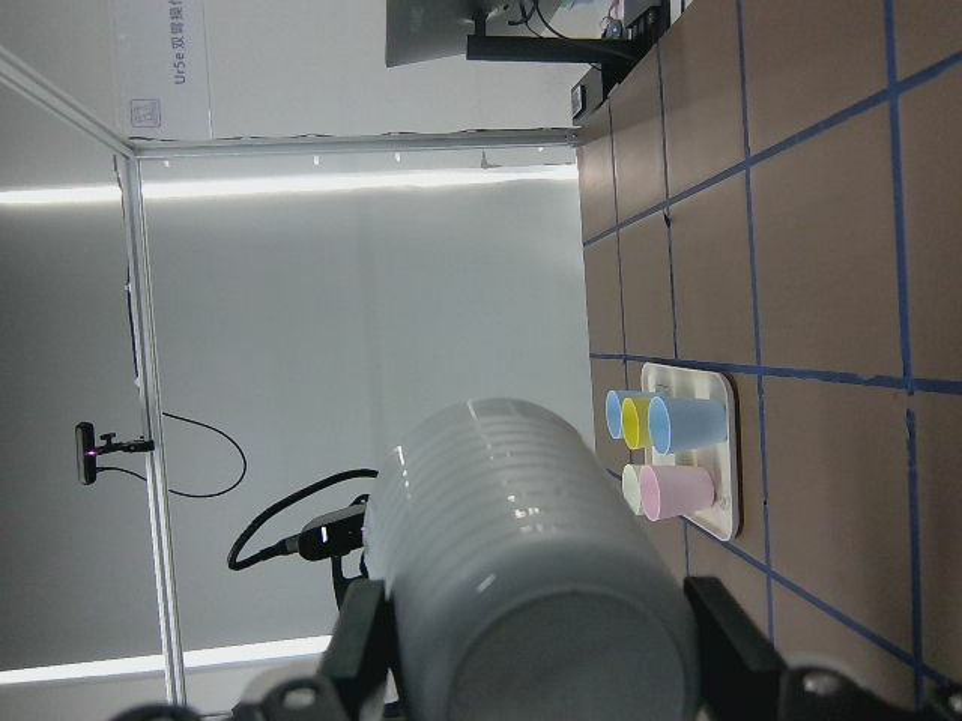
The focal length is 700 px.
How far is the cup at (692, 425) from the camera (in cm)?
91.5
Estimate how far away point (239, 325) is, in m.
2.404
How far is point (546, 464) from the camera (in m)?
0.149
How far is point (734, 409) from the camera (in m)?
0.873
